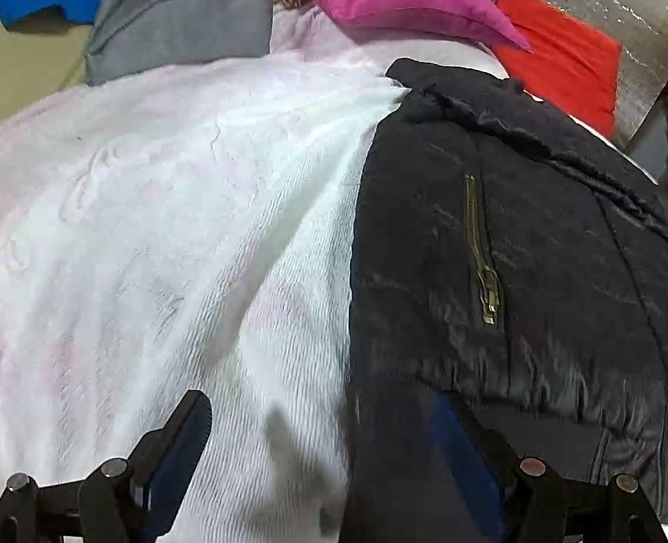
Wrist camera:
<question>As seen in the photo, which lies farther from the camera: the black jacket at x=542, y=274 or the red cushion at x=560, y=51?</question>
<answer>The red cushion, by depth.</answer>
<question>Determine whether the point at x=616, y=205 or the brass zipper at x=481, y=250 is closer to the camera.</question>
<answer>The brass zipper at x=481, y=250, by the look of it.</answer>
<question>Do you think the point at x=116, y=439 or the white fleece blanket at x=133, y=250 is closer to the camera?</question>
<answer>The point at x=116, y=439 sits closer.</answer>
